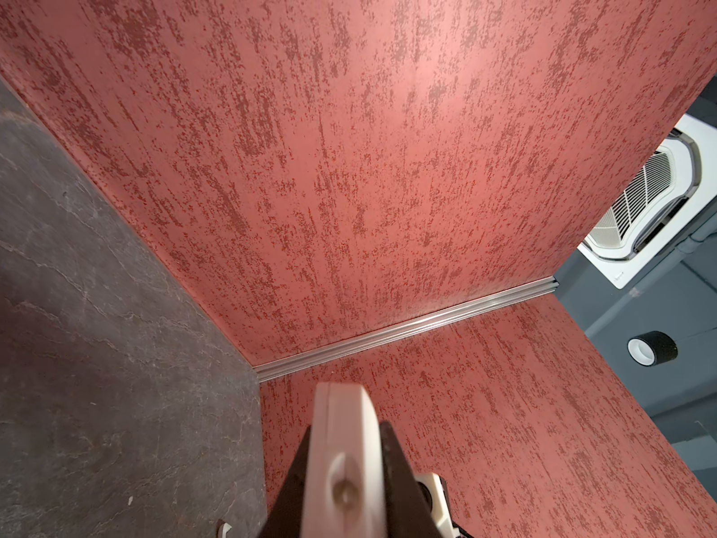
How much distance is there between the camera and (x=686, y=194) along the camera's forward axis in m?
1.54

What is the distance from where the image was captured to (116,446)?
284mm

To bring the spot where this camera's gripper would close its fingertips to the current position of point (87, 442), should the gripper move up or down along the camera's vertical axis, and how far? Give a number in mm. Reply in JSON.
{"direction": "down", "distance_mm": 90}

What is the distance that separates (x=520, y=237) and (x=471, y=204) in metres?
0.22

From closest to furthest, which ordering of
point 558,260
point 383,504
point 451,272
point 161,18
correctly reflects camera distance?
1. point 383,504
2. point 161,18
3. point 451,272
4. point 558,260

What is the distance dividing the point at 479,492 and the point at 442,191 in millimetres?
634

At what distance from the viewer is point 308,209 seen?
484 mm

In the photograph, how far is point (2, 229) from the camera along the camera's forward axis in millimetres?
223

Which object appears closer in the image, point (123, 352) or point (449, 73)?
point (123, 352)

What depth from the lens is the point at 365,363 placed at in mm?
875

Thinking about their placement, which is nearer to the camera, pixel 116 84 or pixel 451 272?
pixel 116 84

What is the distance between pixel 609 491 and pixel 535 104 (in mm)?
783

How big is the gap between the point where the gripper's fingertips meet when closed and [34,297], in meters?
0.30

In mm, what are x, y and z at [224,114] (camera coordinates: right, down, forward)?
(-158, -170, 348)

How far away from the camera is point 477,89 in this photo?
41.2 centimetres

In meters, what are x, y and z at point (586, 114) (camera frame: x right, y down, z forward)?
(0.364, -0.232, 0.496)

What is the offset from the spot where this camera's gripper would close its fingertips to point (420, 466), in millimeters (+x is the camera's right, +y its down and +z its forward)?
(151, 389, 636)

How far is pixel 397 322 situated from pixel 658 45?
705 millimetres

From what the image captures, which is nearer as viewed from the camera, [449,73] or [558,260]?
[449,73]

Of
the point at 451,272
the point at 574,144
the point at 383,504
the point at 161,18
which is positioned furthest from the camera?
the point at 451,272

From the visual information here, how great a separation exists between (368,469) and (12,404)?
0.934ft

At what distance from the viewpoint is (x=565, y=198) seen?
25.91 inches

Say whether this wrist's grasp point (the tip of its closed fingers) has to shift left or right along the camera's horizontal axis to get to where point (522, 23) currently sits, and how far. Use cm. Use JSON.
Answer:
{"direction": "right", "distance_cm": 19.9}

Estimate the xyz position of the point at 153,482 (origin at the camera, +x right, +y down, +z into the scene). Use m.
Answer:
(-0.223, 0.217, 0.323)

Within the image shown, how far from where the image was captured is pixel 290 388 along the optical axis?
0.85 m

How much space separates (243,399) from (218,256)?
1.053 feet

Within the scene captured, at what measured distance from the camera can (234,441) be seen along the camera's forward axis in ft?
1.83
